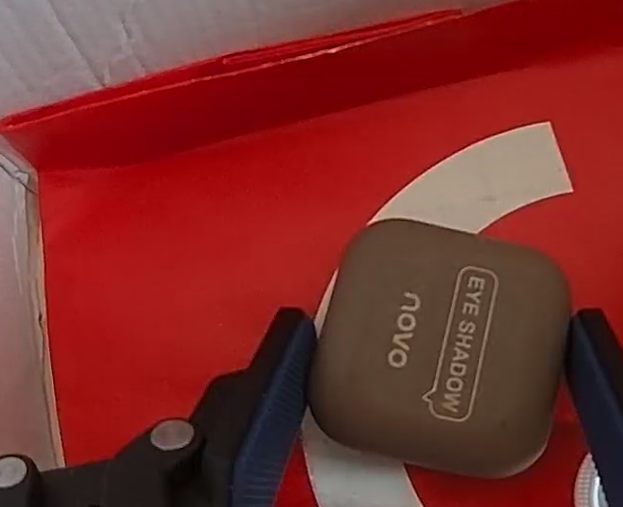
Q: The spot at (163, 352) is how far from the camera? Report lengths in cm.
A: 13.8 centimetres
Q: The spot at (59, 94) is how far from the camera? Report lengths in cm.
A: 12.8 centimetres
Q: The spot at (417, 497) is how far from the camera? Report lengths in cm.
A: 12.0 centimetres
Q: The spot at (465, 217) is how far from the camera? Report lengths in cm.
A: 13.7 centimetres
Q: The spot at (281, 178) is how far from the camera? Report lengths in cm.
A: 14.6 centimetres
